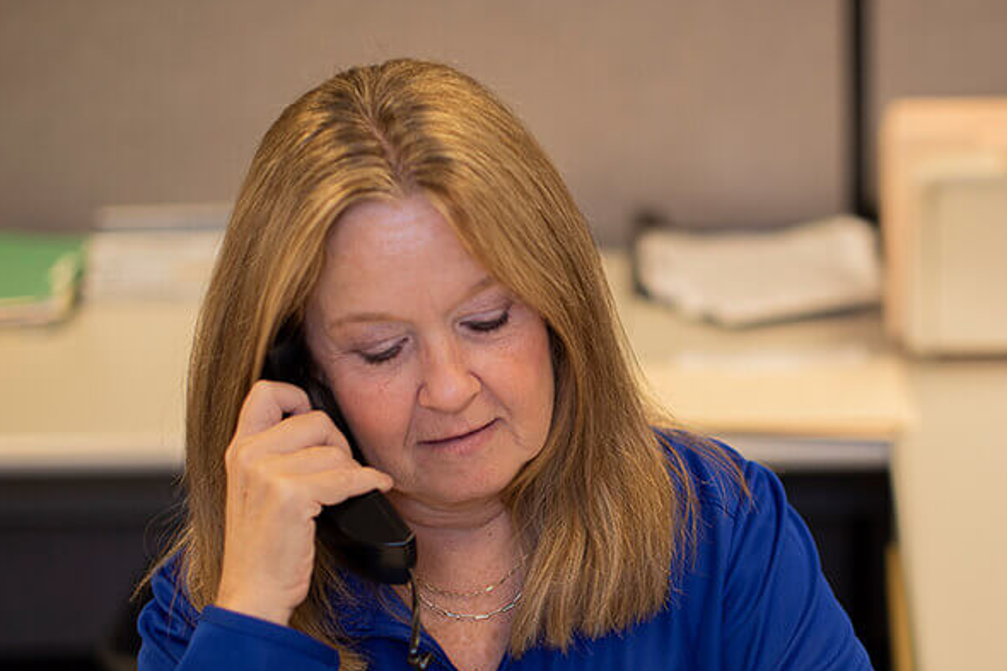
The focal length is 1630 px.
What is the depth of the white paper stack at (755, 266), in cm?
225.8
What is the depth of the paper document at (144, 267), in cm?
227.6
